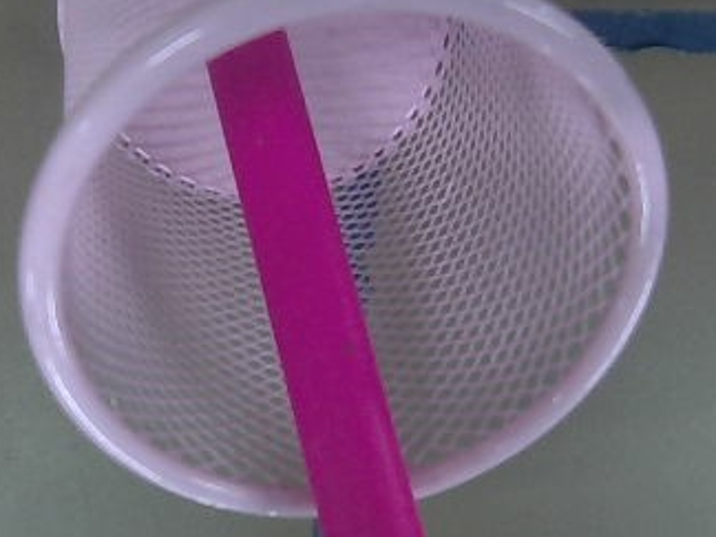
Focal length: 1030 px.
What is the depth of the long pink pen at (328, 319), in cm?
15.5
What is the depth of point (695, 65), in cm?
24.2
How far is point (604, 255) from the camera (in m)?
0.157
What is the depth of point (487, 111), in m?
0.199
